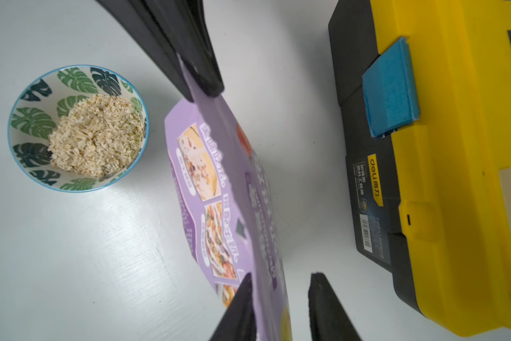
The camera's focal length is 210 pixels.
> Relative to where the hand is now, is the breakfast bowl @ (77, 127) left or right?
Left for the breakfast bowl.
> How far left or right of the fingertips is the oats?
Around 0.20 metres to the left.
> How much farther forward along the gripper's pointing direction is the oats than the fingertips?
About 0.15 metres.
